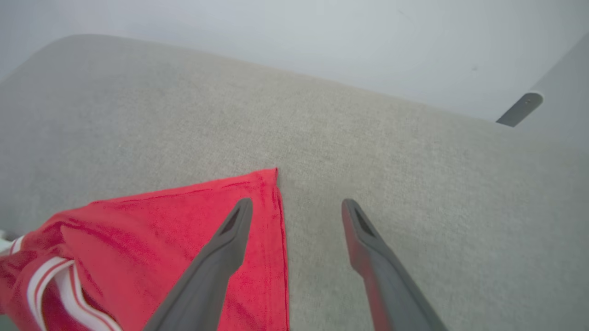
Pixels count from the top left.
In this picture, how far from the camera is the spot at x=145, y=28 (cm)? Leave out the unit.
56.1

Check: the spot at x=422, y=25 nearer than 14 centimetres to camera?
no

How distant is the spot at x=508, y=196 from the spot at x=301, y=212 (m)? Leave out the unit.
0.220

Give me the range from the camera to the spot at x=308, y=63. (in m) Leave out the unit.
0.486

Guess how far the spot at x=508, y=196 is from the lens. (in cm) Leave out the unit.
23.5

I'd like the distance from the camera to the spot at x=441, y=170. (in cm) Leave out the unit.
24.9

